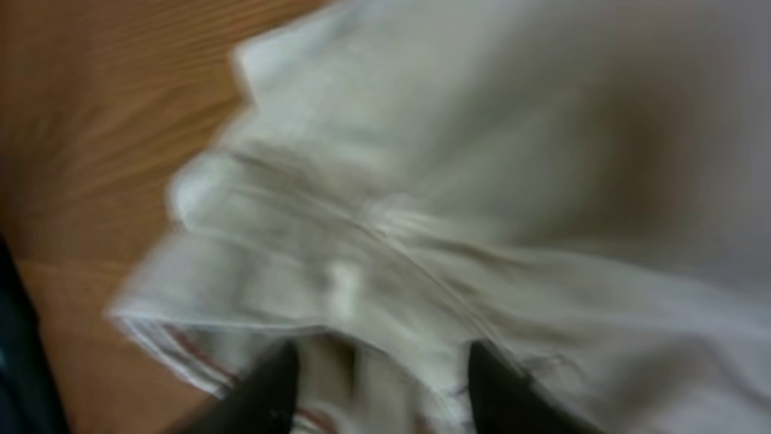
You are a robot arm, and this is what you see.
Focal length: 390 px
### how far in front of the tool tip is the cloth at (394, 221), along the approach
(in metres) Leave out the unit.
0.105

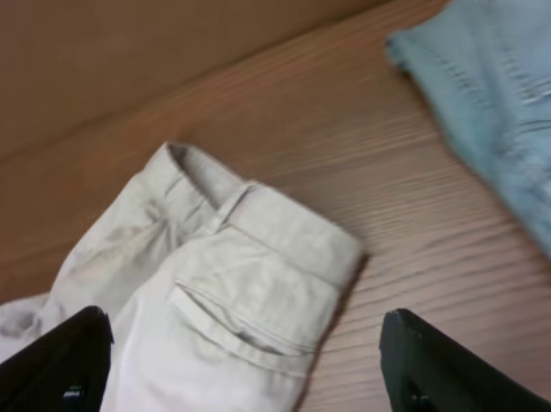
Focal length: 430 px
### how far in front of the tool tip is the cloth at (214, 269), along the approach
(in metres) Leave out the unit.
0.187

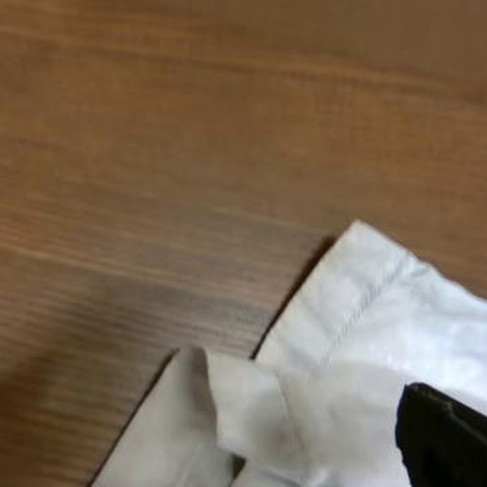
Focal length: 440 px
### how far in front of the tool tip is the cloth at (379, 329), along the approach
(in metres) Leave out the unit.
0.095

